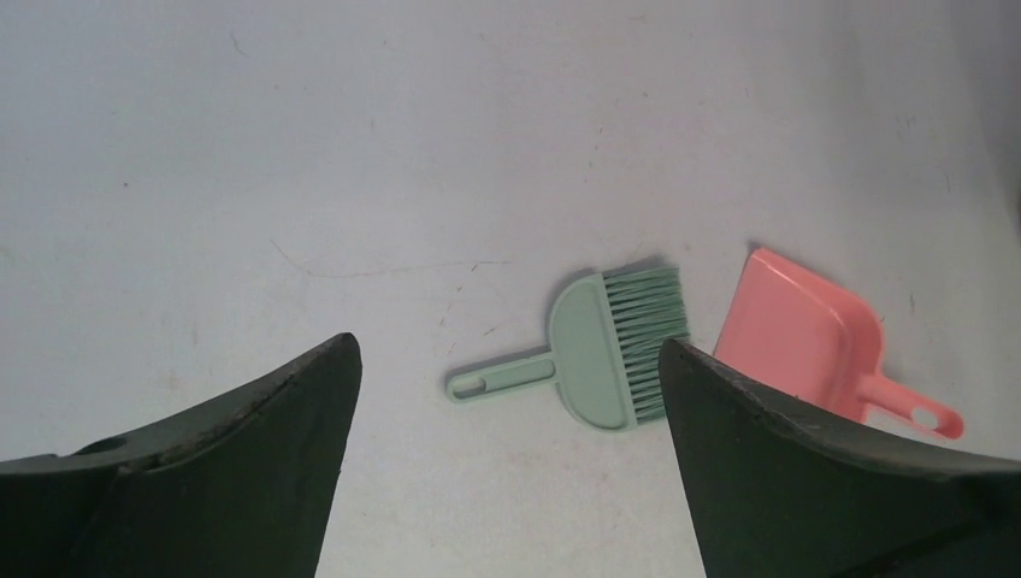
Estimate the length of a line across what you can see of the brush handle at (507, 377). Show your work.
Physical span ≈ 8.0 cm
Opposite edges: (447, 392), (554, 366)
Span in pixels = √((554 - 447)² + (392 - 366)²) = 110 px
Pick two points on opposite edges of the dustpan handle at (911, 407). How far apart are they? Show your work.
Physical span ≈ 8.8 cm
Opposite edges: (860, 382), (962, 432)
Span in pixels = √((962 - 860)² + (432 - 382)²) = 114 px
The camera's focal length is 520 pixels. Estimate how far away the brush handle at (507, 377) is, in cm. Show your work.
Distance = focal length · physical span / span in pixels = 520 · 8.0 / 110 = 37.8 cm
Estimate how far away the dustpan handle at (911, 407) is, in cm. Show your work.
Distance = focal length · physical span / span in pixels = 520 · 8.8 / 114 = 40.1 cm
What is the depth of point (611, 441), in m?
0.386
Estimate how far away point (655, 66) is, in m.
0.447
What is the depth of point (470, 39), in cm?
40.6
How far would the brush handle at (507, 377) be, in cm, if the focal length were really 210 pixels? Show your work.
Distance = focal length · physical span / span in pixels = 210 · 8.0 / 110 = 15.3 cm
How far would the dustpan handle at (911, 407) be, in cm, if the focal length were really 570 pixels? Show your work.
Distance = focal length · physical span / span in pixels = 570 · 8.8 / 114 = 44.0 cm
